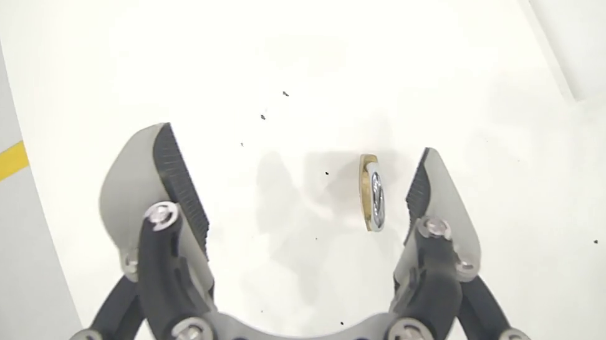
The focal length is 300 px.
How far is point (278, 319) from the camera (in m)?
0.224
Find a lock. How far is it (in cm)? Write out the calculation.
Position in the image: (371, 190)
Edges: (368, 154), (376, 231)
Apparent span = √((376 - 368)² + (231 - 154)²) = 77 px
Physical span ≈ 5.1 cm
Depth = focal length · physical span / apparent span = 300 · 5.1 / 77 = 19.9 cm
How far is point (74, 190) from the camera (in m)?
0.246
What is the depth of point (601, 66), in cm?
19.0
